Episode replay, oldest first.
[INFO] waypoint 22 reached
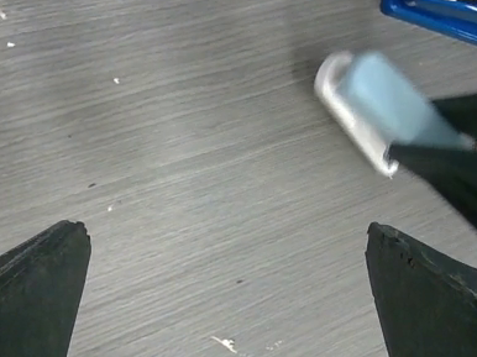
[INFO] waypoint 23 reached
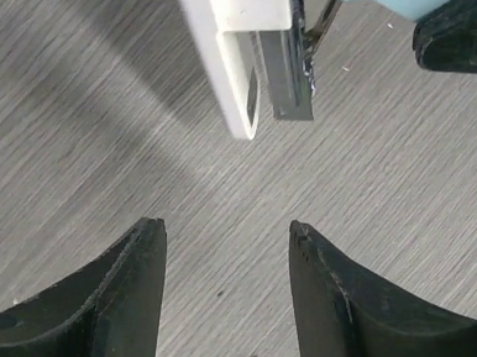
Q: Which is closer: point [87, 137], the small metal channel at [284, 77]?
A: The small metal channel at [284, 77]
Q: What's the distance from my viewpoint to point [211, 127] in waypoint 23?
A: About 244 mm
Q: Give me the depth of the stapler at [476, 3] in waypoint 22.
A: About 306 mm
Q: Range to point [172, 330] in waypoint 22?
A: About 312 mm
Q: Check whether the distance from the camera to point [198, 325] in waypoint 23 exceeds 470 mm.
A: No
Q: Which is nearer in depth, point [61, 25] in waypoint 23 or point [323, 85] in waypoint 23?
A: Point [61, 25] in waypoint 23
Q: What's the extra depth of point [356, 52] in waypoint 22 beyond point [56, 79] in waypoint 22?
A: About 71 mm
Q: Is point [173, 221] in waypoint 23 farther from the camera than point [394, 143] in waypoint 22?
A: No
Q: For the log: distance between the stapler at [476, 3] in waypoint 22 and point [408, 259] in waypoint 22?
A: About 258 mm
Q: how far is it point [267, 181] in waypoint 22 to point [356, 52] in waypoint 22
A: About 106 mm
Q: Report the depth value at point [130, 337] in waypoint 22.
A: About 301 mm
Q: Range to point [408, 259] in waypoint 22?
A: About 114 mm
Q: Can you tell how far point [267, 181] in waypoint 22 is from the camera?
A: About 318 mm
